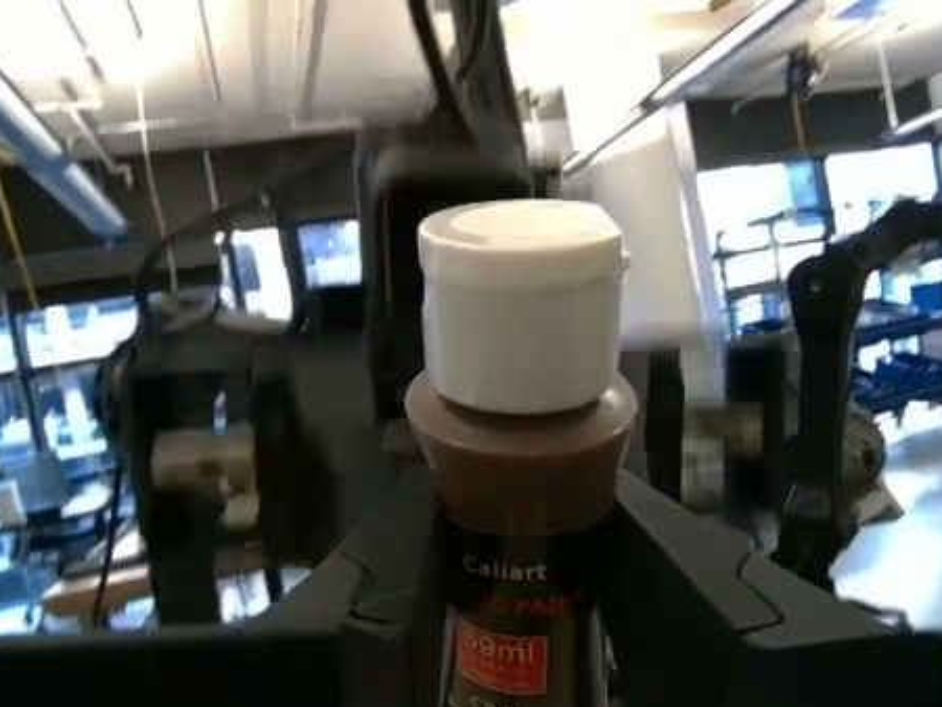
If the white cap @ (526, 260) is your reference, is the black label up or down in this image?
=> Down.
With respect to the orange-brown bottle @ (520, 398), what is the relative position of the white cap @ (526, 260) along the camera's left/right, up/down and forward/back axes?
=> 0.0 cm right / 1.6 cm up / 0.6 cm back.
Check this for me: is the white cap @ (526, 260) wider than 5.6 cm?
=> Nope.
